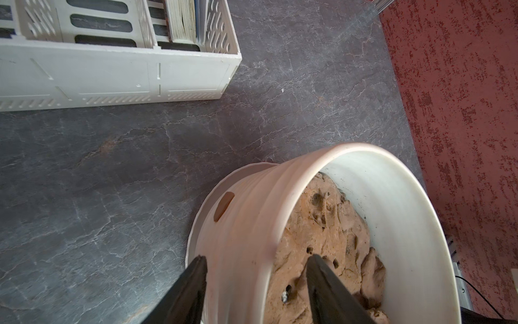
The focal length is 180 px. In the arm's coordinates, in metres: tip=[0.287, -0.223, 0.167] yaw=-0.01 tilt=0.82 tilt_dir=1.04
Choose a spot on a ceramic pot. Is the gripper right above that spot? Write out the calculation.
Ceramic pot: pixel (231, 216)
Spot straight below the gripper: (257, 263)
Gap right in the image ≈ 0.001 m
Gap up in the image ≈ 0.020 m
Image right, in the arm's axes = (cos(yaw), sin(yaw)) = (cos(-0.01), sin(-0.01)) = (1.000, -0.010)
Image up, in the arm's axes = (-sin(yaw), cos(yaw)) = (0.010, 1.000)
Move = gap right × image right + gap up × image up = 0.001 × (1.000, -0.010) + 0.020 × (0.010, 1.000) = (0.001, 0.020) m
Goal = tip + move = (0.287, -0.223) + (0.001, 0.020) = (0.288, -0.203) m
Length of the move = √(0.001² + 0.020²) = 0.02002 m
Lined up (within 0.02 m)? 0.02002 ≥ 0.02, so no
